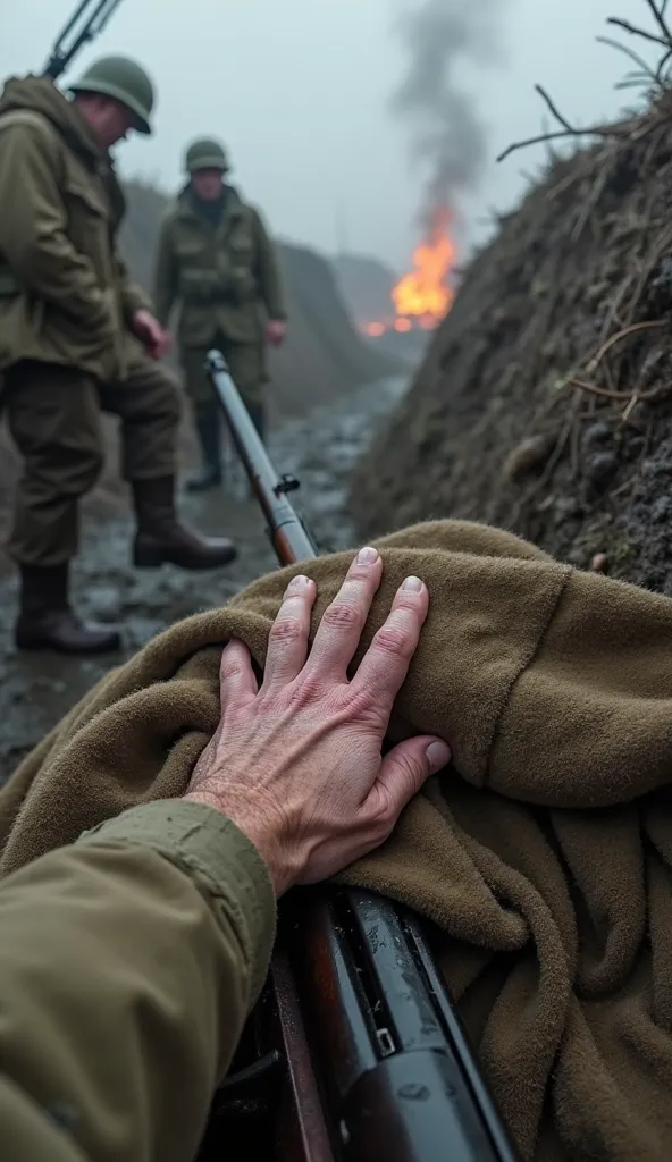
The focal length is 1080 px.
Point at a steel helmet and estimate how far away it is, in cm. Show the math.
Pixel: (122, 86)
Edges: (90, 65), (152, 107)
Size in the image = √((152 − 90)² + (107 − 65)²) = 75 px
Physical size ≈ 22.6 cm
Depth = focal length × physical size ÷ size in the image = 1080 × 22.6 ÷ 75 = 325.4 cm
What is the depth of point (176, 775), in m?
1.671
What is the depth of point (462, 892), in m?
1.579
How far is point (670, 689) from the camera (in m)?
1.640
